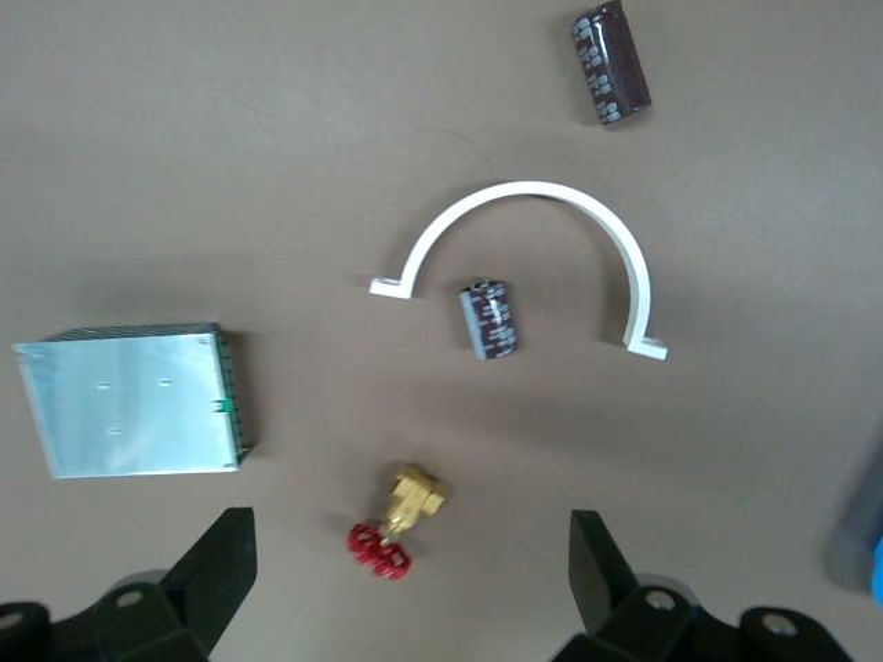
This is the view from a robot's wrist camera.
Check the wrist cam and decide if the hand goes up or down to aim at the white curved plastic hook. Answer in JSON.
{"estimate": "up"}
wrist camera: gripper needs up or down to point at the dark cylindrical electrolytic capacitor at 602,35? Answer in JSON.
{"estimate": "up"}
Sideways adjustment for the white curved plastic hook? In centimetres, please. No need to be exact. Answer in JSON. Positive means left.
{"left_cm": 2}
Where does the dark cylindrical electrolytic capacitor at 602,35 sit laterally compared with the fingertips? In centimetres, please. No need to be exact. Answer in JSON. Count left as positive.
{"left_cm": -10}
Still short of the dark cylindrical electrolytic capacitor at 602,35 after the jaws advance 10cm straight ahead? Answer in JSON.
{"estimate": true}
